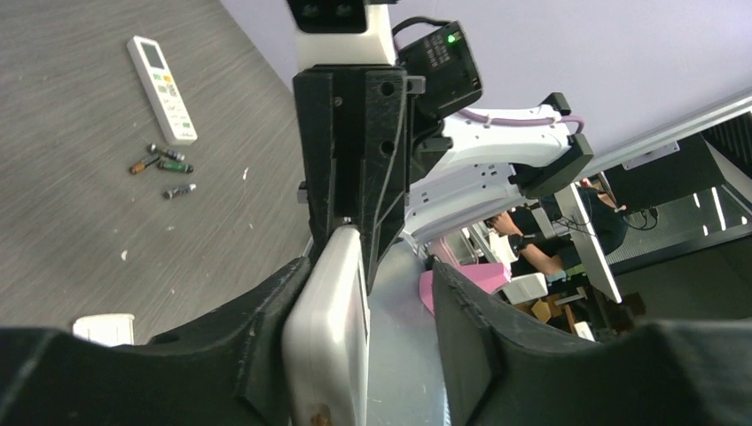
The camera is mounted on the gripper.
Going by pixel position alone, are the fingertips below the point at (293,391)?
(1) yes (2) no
(2)
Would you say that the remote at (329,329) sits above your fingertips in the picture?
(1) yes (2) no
(2)
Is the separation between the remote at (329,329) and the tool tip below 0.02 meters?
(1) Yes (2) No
(2)
